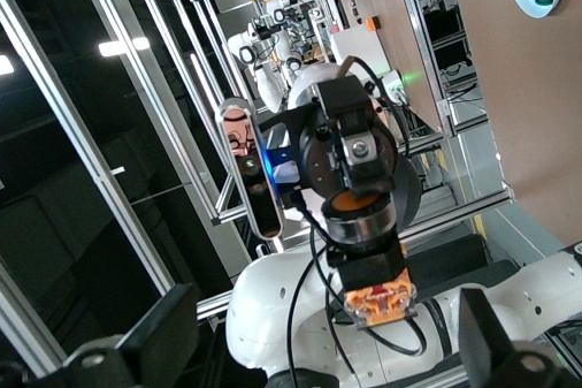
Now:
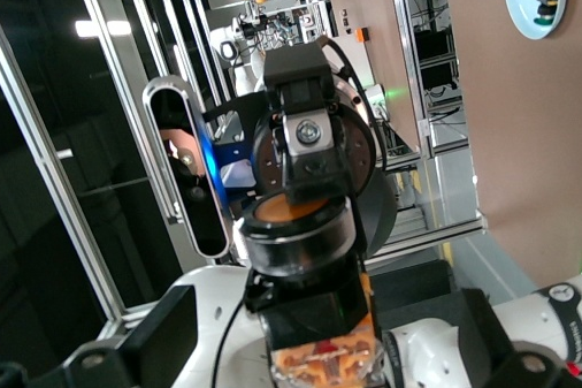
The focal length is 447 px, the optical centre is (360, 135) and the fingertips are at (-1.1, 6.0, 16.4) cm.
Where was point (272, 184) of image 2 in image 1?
[318, 181]
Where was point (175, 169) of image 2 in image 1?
[242, 172]
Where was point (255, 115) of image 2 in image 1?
[300, 126]
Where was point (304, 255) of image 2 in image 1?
[366, 230]
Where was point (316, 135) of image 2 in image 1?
[365, 150]
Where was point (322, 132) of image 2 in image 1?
[370, 148]
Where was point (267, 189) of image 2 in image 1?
[315, 184]
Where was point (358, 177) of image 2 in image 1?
[390, 174]
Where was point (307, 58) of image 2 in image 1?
[352, 93]
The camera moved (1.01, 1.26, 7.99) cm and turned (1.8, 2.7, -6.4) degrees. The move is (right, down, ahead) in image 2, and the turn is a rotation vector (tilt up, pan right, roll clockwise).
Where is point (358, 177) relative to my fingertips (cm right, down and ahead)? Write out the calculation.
Match in image 1: (390, 174)
Lens distortion: small, but the parallax is too slight for a reliable depth
Depth ≈ 23.1 cm
Right of the camera = (x − centre x) × depth ÷ focal length = (358 − 360) × 23.1 ÷ 447 = -0.1 cm
Down from the camera = (y − centre y) × depth ÷ focal length = (177 − 135) × 23.1 ÷ 447 = 2.2 cm
From the fingertips = (right, down, depth) − fingertips = (-0.1, 2.2, 23.1) − (-1.1, 6.0, 16.4) = (1.0, -3.8, 6.7) cm
Would the fingertips close on that exact spot? no
